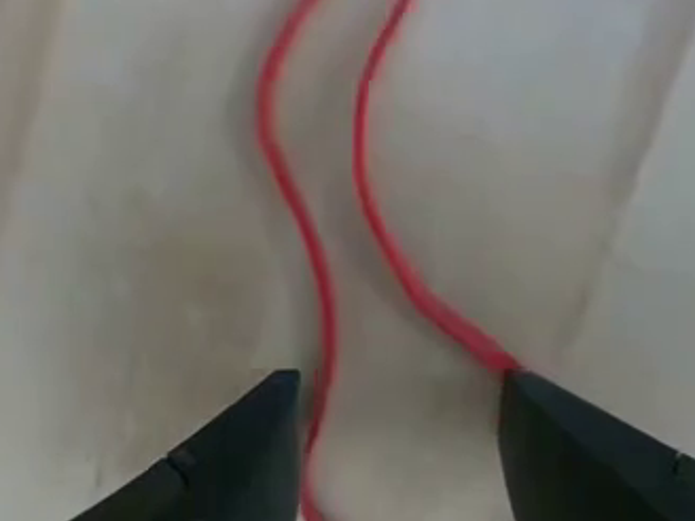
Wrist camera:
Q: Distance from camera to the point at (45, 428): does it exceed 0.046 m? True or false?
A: True.
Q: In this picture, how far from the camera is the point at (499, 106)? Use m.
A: 0.100 m.
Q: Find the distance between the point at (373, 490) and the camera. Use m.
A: 0.107 m.
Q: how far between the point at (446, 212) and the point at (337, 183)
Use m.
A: 0.016 m.
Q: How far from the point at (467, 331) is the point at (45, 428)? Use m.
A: 0.068 m.
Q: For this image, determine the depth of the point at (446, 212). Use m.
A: 0.102 m.
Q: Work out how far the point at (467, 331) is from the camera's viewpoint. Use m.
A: 0.104 m.
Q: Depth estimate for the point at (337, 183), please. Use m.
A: 0.103 m.
